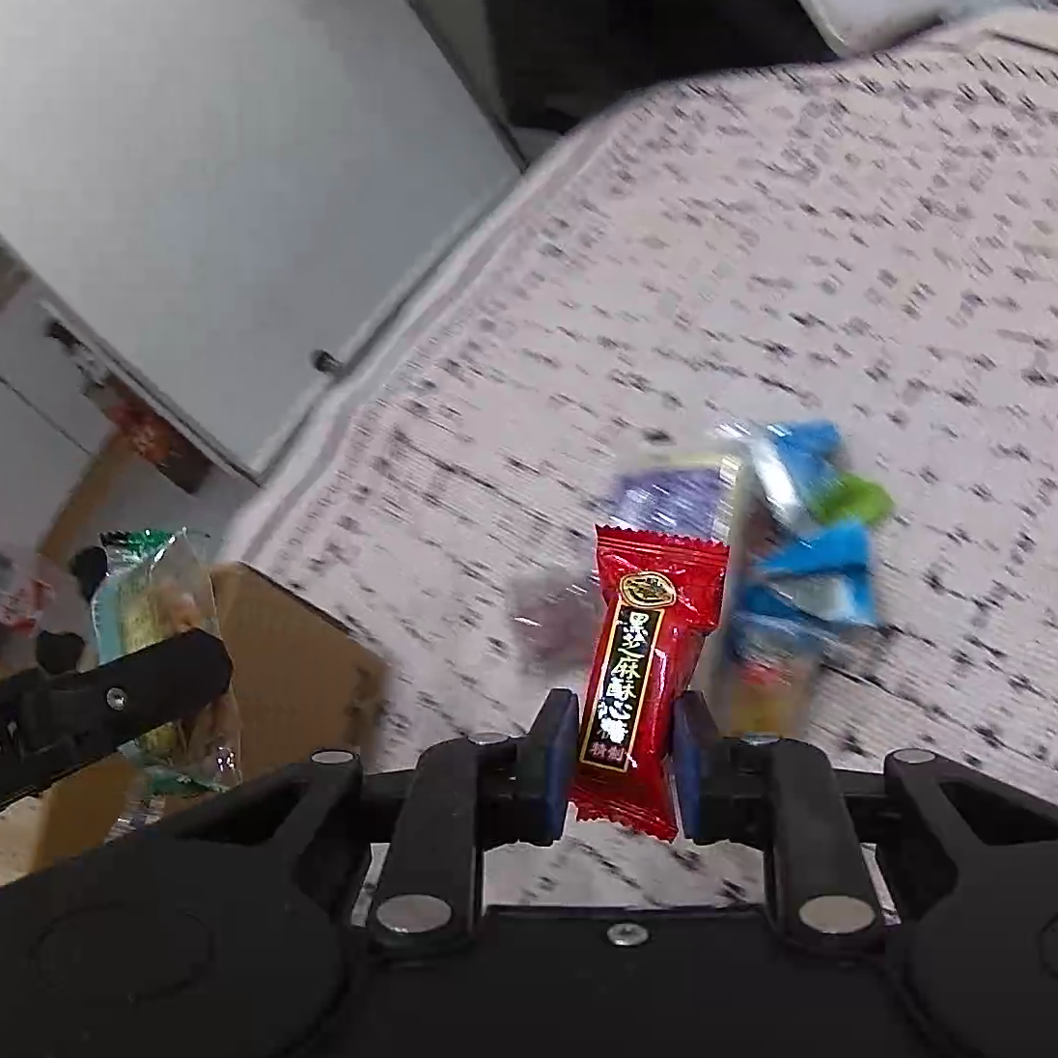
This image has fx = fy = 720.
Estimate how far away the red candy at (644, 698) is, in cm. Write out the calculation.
Physical span ~ 6.1 cm
Edges: (630, 826), (664, 532)
Apparent span = sqrt((664 - 630)**2 + (826 - 532)**2) = 296 px
Depth = focal length * physical span / apparent span = 720 * 6.1 / 296 = 14.8 cm
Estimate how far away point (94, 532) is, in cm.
177.3
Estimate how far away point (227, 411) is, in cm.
121.9
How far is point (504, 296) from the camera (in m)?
0.440
